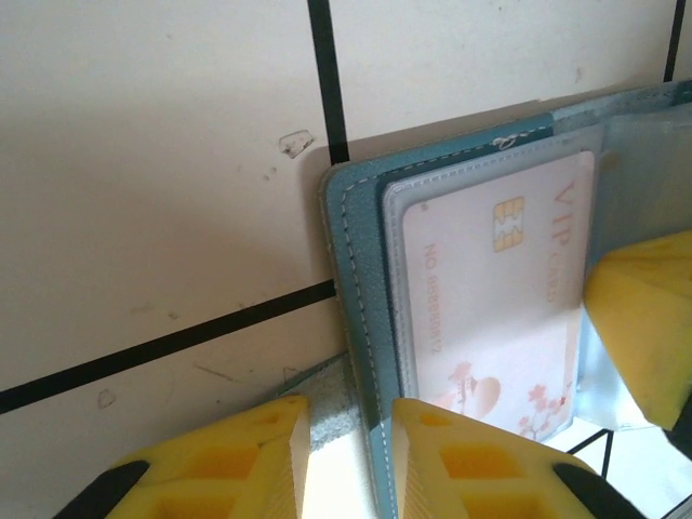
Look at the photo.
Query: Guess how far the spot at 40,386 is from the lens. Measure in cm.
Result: 7.0
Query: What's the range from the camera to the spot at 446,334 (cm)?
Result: 10.0
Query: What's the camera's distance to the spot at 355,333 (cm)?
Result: 9.1
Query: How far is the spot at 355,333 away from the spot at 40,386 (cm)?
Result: 5.7
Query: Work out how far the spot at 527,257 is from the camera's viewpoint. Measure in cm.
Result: 10.4
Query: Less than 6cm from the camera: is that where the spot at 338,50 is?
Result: No
